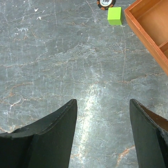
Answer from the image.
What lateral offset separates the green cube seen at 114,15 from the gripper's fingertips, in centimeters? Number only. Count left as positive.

-2.1

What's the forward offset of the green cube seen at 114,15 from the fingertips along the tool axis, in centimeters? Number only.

19.9

